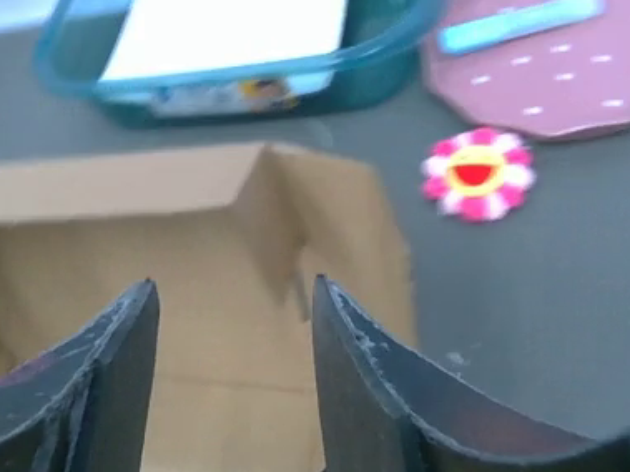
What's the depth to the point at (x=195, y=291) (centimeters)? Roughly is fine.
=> 38
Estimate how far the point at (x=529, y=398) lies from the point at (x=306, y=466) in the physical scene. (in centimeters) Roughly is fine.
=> 14
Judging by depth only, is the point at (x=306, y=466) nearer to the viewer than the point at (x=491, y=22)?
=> Yes.
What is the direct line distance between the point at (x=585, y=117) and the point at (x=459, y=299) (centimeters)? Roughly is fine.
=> 16
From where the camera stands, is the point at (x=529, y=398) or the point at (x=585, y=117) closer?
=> point at (x=529, y=398)
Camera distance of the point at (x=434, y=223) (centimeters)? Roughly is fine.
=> 46
